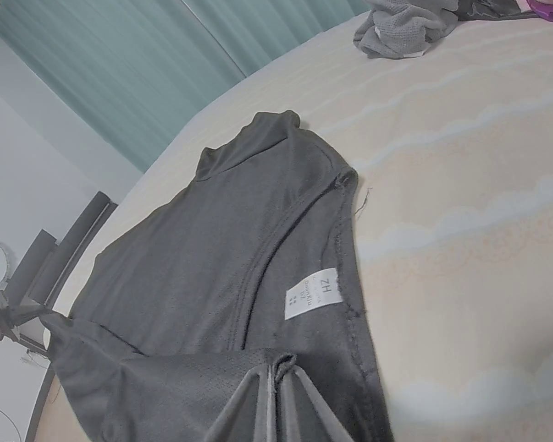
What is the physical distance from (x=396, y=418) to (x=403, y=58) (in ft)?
1.19

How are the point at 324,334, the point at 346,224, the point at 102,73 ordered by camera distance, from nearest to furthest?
the point at 324,334 → the point at 346,224 → the point at 102,73

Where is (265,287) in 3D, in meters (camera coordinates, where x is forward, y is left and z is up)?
(0.136, 0.006, -0.039)

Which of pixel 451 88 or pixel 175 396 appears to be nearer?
pixel 175 396

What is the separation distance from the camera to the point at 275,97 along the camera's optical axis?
451mm

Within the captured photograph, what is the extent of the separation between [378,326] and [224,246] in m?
0.13

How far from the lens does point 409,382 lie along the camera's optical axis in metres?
0.07

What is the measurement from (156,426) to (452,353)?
0.534 ft

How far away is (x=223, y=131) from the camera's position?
0.51 metres

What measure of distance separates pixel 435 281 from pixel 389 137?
0.401ft

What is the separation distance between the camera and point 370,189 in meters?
0.15

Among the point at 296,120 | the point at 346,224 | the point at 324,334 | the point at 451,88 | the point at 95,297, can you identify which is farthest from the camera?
the point at 95,297

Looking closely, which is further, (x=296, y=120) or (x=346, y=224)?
(x=296, y=120)

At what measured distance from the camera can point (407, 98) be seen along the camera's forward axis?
19.1cm

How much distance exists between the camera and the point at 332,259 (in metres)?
0.12

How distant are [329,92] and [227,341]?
323mm

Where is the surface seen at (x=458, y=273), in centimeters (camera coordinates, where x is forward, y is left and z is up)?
(8.6, -7.8, -2.1)

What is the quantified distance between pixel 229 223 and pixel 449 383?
0.18 meters

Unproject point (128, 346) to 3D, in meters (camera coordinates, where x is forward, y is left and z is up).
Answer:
(0.170, 0.132, -0.109)

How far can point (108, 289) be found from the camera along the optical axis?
0.29m

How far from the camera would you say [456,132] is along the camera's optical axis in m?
0.13

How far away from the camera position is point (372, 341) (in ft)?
0.29
